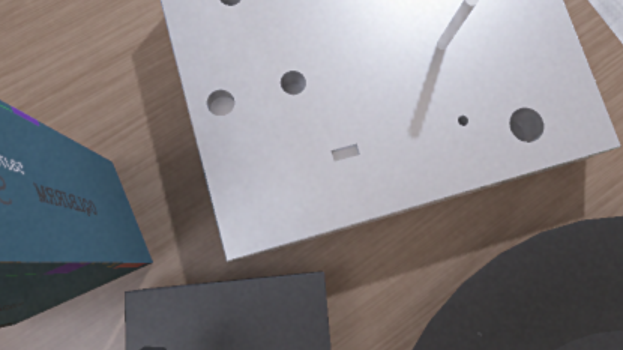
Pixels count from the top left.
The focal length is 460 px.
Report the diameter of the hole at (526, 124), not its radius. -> 1.5 cm
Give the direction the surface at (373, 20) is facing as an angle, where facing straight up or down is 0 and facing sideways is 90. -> 0 deg
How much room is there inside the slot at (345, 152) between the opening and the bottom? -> 0.4 cm
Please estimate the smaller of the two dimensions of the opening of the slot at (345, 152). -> 0.5 cm
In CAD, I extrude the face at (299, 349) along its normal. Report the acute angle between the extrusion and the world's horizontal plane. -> 90 deg
